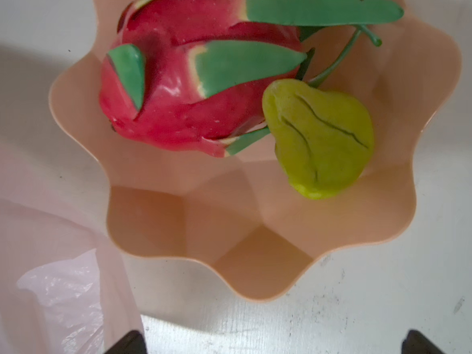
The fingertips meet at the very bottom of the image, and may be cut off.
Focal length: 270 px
Input: left or right for the peach-coloured plate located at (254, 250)
Options: right | left
Output: left
Input: How far is the little green pear from where the fingertips are?
Options: 4.1 in | 1.0 in | 2.0 in
Output: 4.1 in
Input: Relative to the gripper, is the fat dragon fruit on the left?
Options: Yes | No
Output: Yes
Input: Range to the fat dragon fruit?
Options: 2.5 in | 0.6 in | 1.2 in | 5.4 in
Output: 5.4 in
Input: The peach-coloured plate: how far in front of the fingers, along the direction the hand points?
Options: 7.1 in | 3.7 in
Output: 3.7 in
Input: Quick one: in the hand's frame, is the fat dragon fruit up or down from the tool line, and how far?
Options: 2.7 in up | 2.7 in down
Output: 2.7 in up
